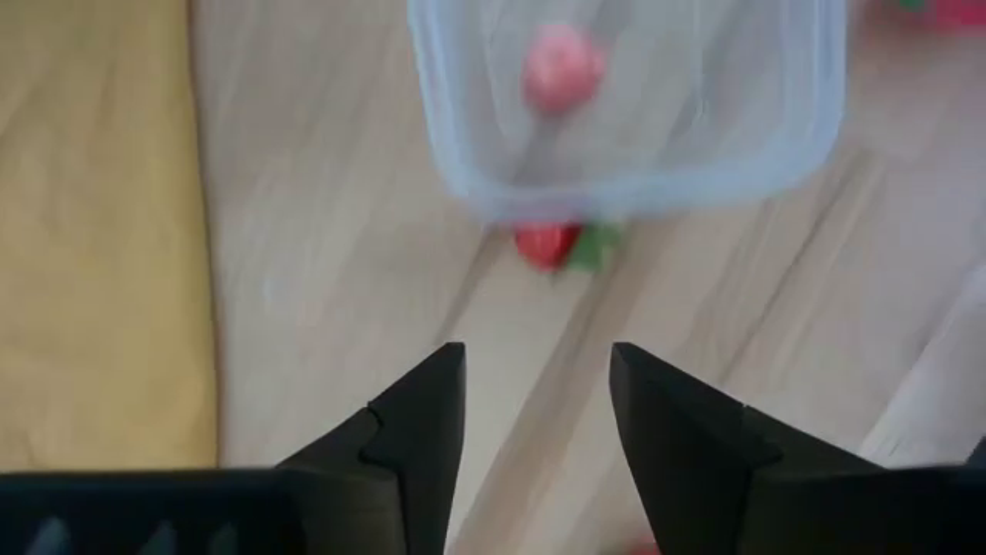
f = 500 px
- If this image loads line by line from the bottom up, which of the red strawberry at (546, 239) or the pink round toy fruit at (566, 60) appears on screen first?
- the red strawberry
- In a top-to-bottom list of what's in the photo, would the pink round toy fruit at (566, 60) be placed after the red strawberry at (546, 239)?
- no
